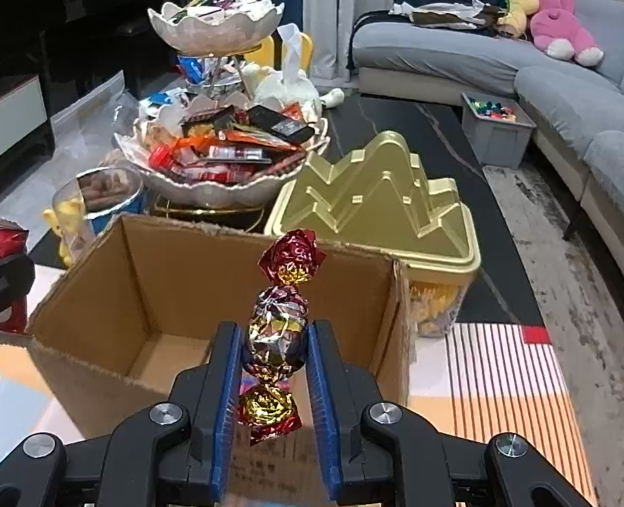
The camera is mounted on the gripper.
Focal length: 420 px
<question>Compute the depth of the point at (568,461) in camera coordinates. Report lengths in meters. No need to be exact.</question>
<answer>Somewhere near 0.31 m.</answer>
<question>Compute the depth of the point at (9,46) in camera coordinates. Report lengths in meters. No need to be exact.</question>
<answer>Somewhere near 1.27 m.</answer>
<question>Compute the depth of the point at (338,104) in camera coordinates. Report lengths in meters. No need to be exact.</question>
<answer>Somewhere near 0.91 m.</answer>
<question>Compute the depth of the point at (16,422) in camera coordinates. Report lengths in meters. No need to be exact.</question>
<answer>Somewhere near 0.31 m.</answer>
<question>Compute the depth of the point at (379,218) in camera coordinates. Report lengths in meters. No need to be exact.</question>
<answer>Somewhere near 0.36 m.</answer>
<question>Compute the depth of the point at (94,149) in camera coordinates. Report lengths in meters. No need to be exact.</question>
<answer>Somewhere near 0.51 m.</answer>
